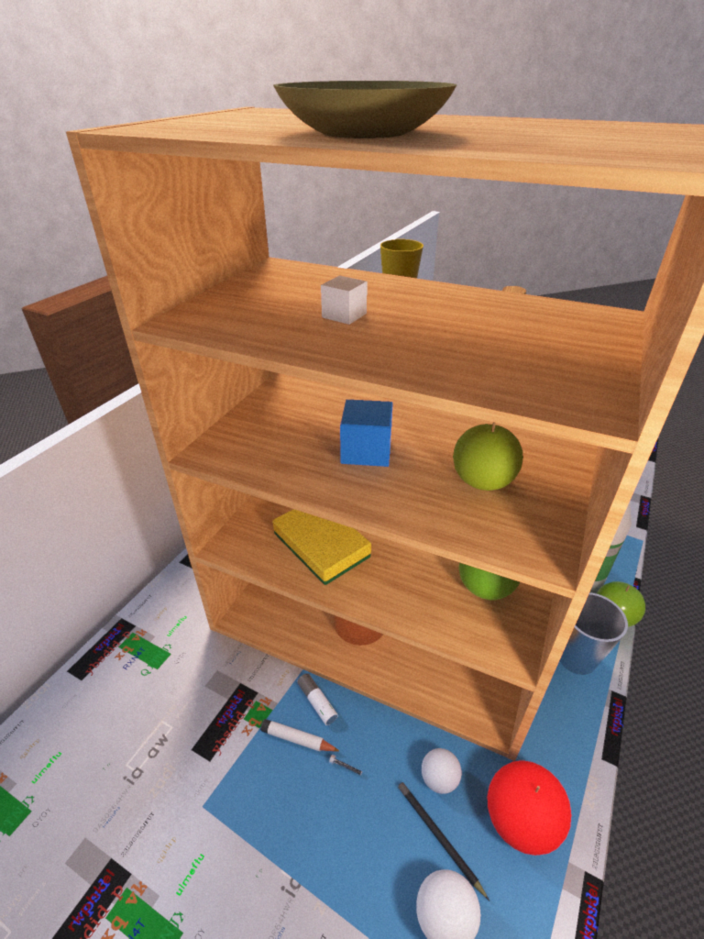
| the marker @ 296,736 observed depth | 0.606 metres |
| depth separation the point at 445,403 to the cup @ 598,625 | 0.318 metres |
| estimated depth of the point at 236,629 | 0.723 metres |
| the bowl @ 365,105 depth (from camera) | 0.304 metres |
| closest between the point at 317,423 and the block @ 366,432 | the block @ 366,432 |
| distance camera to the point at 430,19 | 2.308 metres |
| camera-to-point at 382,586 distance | 0.599 metres |
